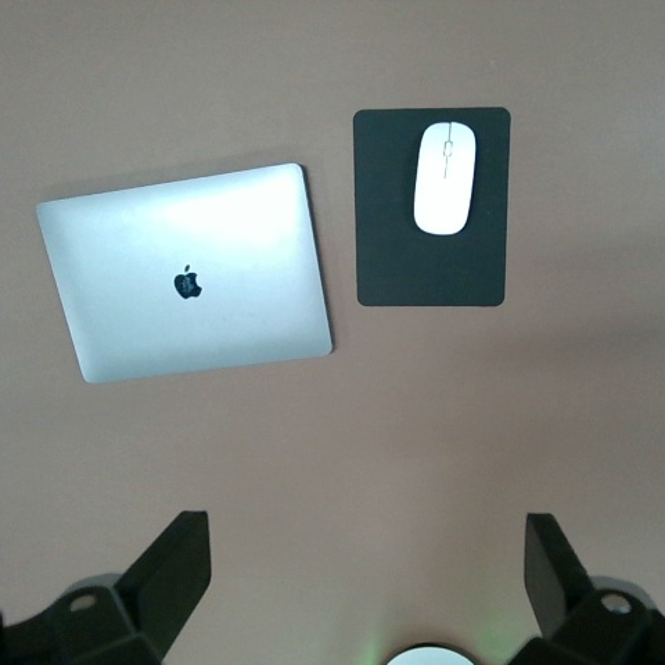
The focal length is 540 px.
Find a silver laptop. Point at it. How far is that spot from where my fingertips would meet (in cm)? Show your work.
Where the fingertips would meet: pixel (366, 541), depth ≈ 16.4 cm
Silver laptop: pixel (189, 276), depth ≈ 59.9 cm
Ahead = object depth - fingertip depth = 59.9 - 16.4 = 43.5 cm
Right of the fingertips ≈ -22.6 cm
Down from the fingertips ≈ -13.2 cm
Distance = √(ahead² + right² + down²) = √(43.5² + (-22.6)² + (-13.2)²) = 50.8 cm
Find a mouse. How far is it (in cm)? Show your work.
Pixel: (446, 155)
Opposite edges: (438, 235), (450, 122)
Apparent size = √((450 - 438)² + (235 - 122)²) = 114 px
Actual size ≈ 11.4 cm
Depth = focal length × actual size / apparent size = 540 × 11.4 / 114 = 54.0 cm
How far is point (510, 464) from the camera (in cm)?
64.2
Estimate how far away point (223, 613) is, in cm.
70.9
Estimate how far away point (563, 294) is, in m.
0.592
